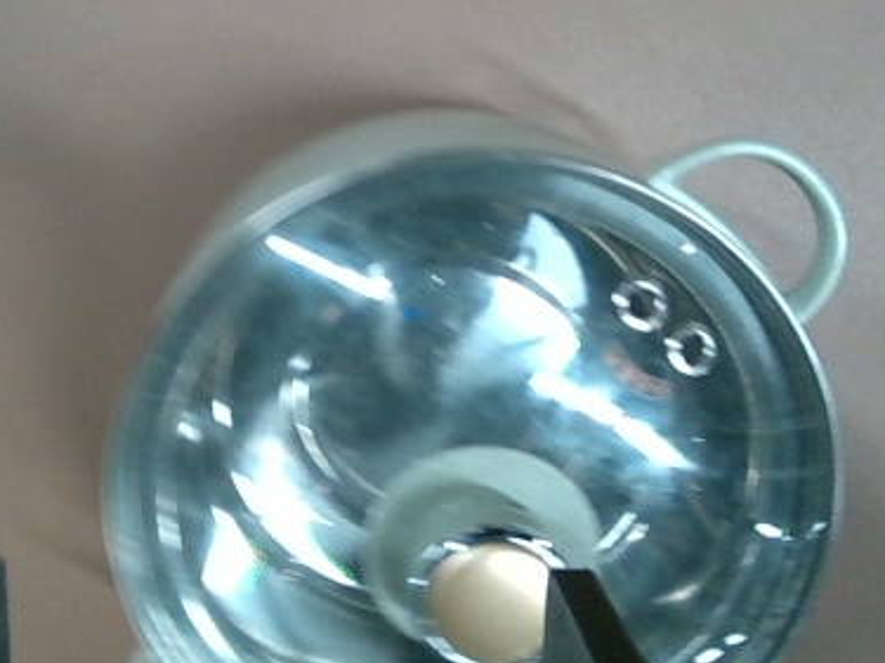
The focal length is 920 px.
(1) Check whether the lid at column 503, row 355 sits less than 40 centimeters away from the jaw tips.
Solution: yes
